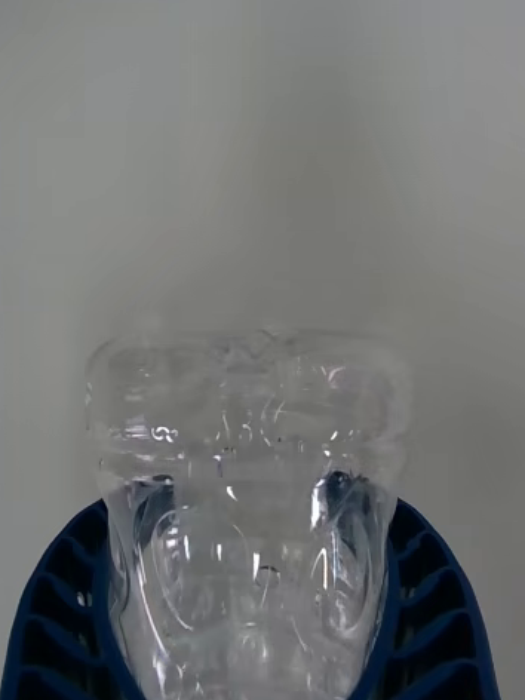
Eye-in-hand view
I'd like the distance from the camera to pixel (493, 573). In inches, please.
Approx. 6.6 inches.

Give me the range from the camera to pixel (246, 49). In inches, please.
Approx. 7.4 inches.

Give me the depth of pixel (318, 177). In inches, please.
Approx. 7.2 inches.

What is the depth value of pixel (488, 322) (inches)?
Approx. 6.9 inches.

